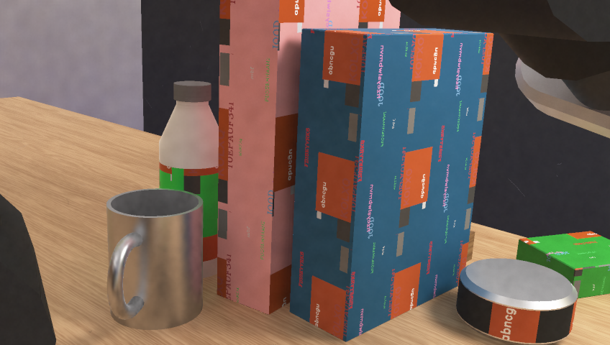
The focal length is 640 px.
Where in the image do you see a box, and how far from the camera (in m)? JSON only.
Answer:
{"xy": [384, 170], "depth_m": 0.438}

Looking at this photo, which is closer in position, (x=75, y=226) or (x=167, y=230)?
(x=167, y=230)

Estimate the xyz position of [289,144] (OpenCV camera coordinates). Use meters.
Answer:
(-0.011, -0.020, 0.464)

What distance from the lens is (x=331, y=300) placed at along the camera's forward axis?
0.454m

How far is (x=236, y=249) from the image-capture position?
49.0 centimetres

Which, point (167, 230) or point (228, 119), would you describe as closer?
point (167, 230)

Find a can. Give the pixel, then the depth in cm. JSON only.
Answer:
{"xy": [516, 301], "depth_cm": 44.9}

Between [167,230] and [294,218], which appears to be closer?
[167,230]

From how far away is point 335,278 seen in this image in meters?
0.448

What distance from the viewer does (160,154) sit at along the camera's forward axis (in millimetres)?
526

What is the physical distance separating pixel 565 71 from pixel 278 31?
21.4cm

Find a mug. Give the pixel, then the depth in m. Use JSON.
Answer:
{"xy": [155, 258], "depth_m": 0.442}

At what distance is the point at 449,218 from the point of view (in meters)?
0.513

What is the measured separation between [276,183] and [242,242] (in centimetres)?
5.8

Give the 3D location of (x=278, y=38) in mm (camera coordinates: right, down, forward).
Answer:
(-18, -90, 430)

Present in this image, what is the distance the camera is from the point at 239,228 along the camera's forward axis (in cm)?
48.4

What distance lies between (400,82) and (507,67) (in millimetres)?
619

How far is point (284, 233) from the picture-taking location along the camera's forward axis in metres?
0.480

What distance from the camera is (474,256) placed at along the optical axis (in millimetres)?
617

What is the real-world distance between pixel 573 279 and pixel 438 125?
182 millimetres
